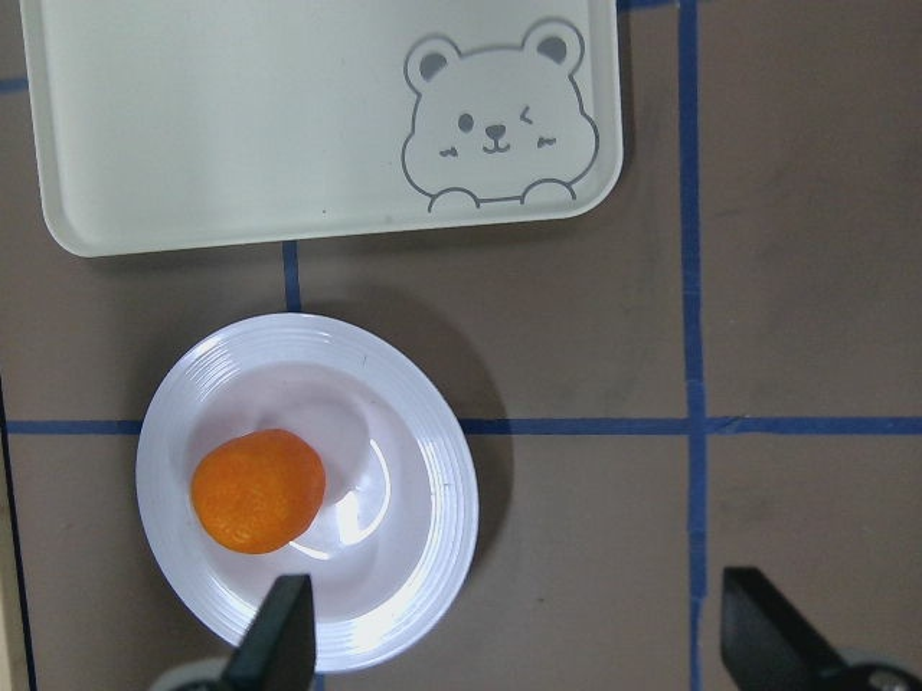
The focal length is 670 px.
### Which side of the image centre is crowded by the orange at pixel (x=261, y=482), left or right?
left

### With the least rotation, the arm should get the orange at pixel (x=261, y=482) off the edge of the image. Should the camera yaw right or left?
right

